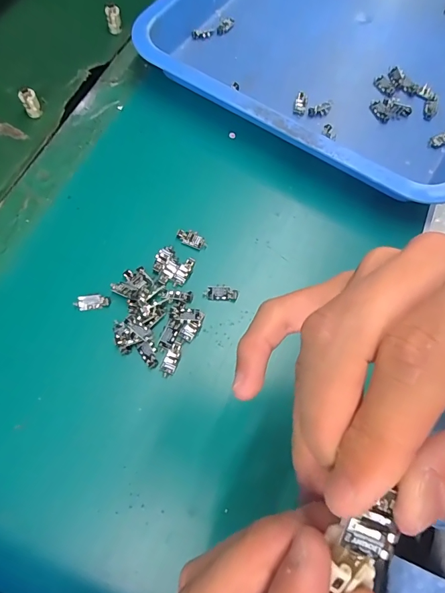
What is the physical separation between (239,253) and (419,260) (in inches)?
8.31

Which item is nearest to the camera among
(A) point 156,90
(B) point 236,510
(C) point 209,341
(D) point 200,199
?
(B) point 236,510

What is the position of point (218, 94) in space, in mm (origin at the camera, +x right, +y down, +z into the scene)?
(-4, -178, 338)

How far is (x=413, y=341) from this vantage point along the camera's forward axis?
0.307 feet

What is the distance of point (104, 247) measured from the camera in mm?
319

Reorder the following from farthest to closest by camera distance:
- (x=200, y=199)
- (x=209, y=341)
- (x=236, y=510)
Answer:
1. (x=200, y=199)
2. (x=209, y=341)
3. (x=236, y=510)

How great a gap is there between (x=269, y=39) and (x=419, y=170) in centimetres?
21.2

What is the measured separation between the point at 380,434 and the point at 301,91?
1.224 ft

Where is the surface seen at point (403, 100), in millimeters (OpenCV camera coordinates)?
(182, -198, 385)

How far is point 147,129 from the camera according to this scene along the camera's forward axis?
1.199 feet

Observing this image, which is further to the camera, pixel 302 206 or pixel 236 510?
pixel 302 206

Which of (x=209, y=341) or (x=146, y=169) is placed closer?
(x=209, y=341)

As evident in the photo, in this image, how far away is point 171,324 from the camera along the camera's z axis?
0.29 meters

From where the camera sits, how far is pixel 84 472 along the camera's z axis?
0.26 metres

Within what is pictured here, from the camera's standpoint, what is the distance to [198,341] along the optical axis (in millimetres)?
293

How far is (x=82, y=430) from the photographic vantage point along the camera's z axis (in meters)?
0.27

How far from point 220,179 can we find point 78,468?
0.26 m

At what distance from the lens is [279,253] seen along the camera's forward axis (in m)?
0.33

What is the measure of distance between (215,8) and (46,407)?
442mm

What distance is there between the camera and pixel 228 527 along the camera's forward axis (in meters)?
0.25

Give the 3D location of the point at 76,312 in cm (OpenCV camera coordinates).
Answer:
(-11.4, 1.2, 29.9)

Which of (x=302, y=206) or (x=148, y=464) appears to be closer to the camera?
(x=148, y=464)

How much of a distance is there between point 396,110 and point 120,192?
0.905ft
